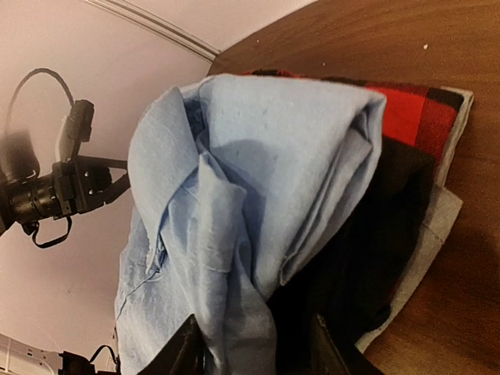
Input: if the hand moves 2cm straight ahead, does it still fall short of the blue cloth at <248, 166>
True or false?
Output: True.
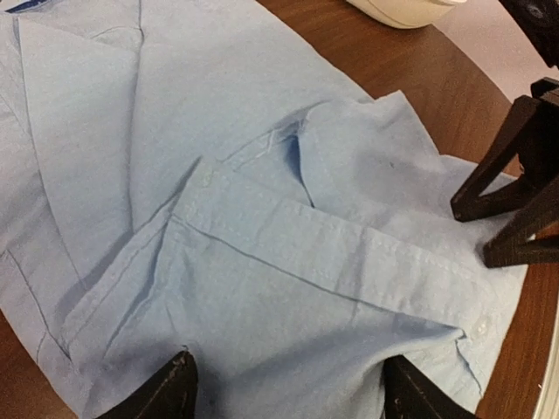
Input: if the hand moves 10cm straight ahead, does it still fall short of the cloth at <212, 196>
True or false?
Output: False.
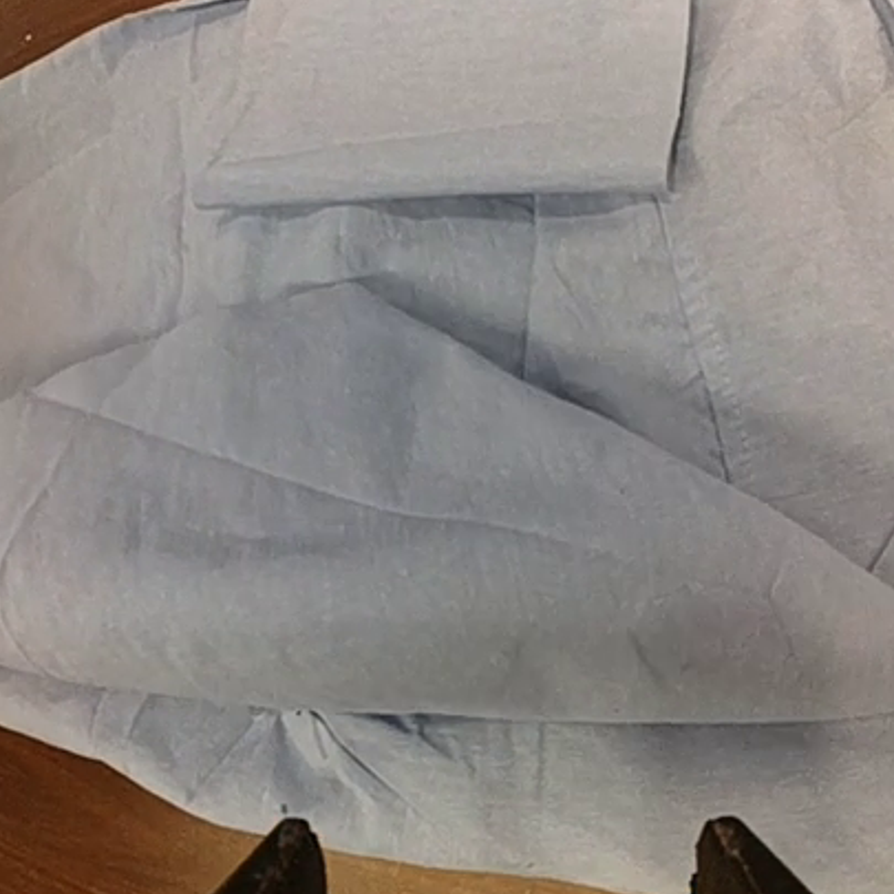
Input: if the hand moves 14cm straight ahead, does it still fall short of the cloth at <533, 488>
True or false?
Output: False.
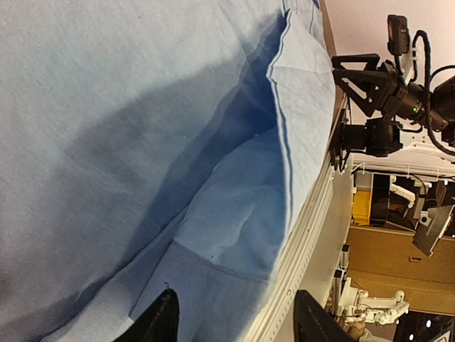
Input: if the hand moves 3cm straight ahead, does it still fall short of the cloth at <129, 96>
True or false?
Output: True.
